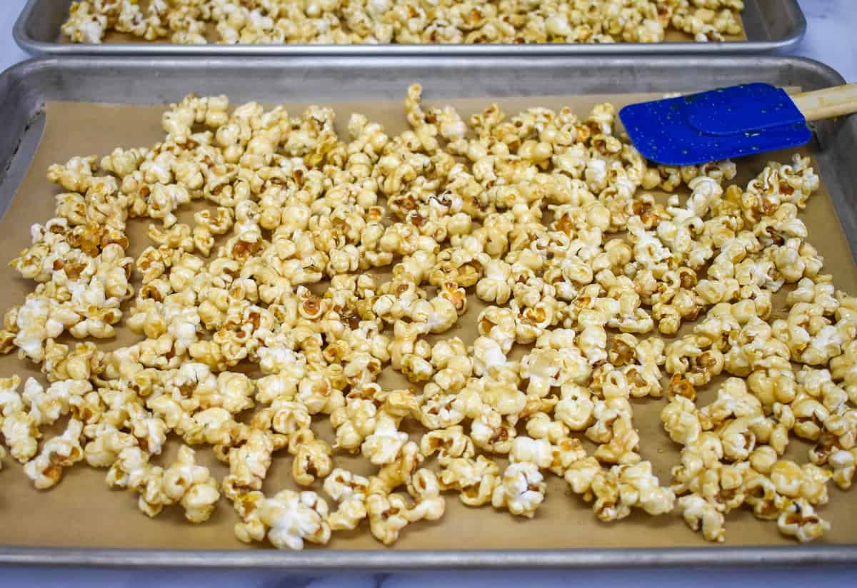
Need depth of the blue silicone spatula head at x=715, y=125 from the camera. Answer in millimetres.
665mm
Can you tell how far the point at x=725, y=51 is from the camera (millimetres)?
709mm
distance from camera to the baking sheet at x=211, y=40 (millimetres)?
756mm
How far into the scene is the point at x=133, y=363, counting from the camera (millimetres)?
593mm
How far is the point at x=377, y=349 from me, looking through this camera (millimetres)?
597mm
